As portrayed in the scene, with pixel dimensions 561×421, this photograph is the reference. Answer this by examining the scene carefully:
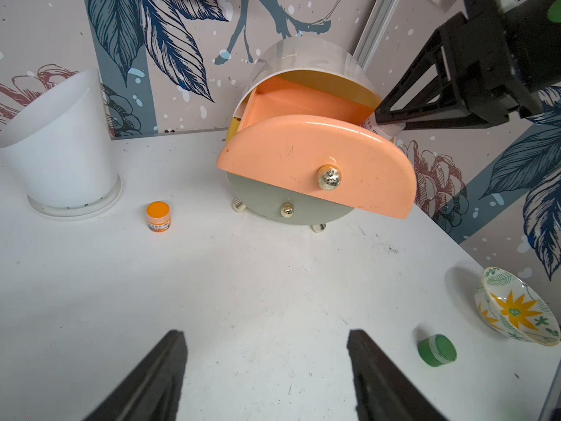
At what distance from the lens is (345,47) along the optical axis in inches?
27.95

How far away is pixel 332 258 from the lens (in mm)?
433

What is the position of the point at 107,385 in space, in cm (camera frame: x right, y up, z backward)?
(-18.1, -17.0, -23.9)

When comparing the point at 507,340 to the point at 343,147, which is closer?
the point at 343,147

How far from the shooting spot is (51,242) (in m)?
0.305

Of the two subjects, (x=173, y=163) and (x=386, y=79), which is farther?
(x=386, y=79)

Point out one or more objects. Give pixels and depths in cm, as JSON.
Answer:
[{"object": "table", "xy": [263, 273], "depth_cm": 37.3}, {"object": "orange can", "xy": [158, 215], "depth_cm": 34.2}, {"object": "green can", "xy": [437, 350], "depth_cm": 34.4}]

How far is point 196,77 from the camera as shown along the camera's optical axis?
525mm

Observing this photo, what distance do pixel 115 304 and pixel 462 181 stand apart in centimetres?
73.8

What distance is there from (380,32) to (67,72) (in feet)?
2.412

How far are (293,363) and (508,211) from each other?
1.850 feet

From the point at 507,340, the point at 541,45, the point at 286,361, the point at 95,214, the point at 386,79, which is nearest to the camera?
the point at 541,45

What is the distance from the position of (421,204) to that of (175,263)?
0.655 metres

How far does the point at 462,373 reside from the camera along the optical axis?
1.214 feet

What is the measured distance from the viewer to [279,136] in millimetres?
207

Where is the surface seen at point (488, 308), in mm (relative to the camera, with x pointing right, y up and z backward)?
(340, -151, -410)

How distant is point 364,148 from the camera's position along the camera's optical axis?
21.0 cm

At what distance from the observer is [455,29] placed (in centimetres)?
17.2
